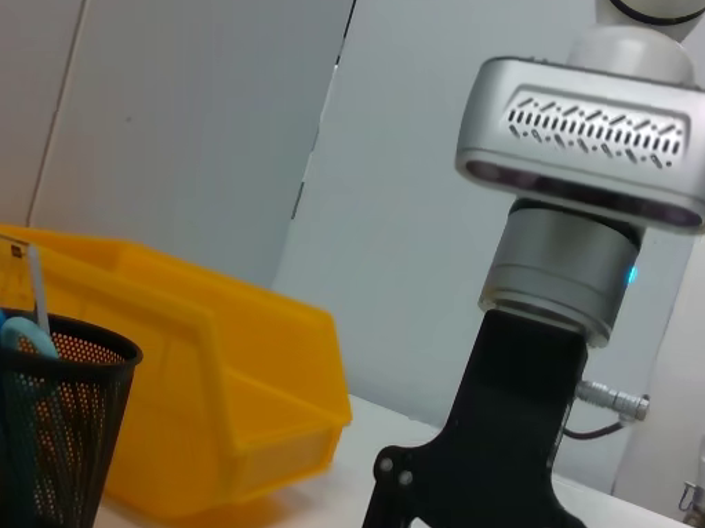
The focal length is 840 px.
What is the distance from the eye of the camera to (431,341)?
2.886 ft

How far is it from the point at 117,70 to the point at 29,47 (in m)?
0.086

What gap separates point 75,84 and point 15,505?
33.3 cm

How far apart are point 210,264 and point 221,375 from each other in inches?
15.24

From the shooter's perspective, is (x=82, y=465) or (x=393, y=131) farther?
(x=393, y=131)

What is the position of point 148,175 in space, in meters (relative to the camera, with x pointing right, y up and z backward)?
(-0.165, 0.072, -0.673)

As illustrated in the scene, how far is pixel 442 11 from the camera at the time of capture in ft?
2.897

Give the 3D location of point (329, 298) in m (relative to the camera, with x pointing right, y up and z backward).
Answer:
(-0.026, -0.038, -0.917)

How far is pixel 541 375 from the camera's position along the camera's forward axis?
0.339 meters

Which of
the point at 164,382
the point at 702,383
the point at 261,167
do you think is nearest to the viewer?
the point at 164,382

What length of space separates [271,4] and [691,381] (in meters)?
1.892

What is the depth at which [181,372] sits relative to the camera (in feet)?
1.426

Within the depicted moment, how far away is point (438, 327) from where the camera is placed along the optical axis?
2.878 ft

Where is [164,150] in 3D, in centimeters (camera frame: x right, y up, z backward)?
(-15.4, 9.3, -68.5)

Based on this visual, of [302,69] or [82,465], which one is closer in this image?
[82,465]

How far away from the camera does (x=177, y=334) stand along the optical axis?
17.13 inches

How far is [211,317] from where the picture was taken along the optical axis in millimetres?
425

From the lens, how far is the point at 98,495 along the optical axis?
1.182 ft

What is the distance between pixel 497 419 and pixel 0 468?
197 mm

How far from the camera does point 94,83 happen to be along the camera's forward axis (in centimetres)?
58.9

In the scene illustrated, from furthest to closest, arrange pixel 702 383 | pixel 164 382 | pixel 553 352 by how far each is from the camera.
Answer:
1. pixel 702 383
2. pixel 164 382
3. pixel 553 352

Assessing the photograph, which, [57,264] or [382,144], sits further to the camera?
[382,144]

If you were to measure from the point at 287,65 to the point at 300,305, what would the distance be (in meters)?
0.350
